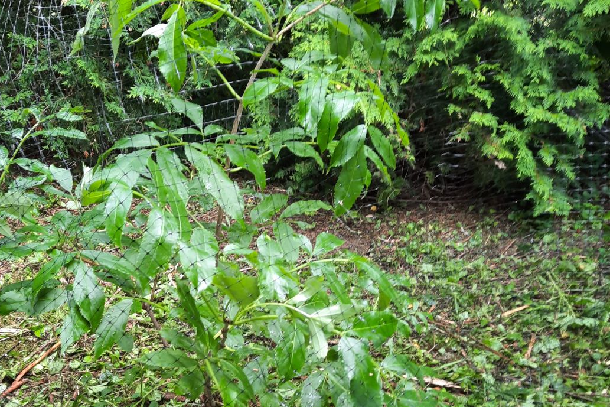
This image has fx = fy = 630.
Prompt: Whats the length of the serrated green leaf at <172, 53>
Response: around 121 millimetres

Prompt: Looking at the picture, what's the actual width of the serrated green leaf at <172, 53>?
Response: around 43 millimetres

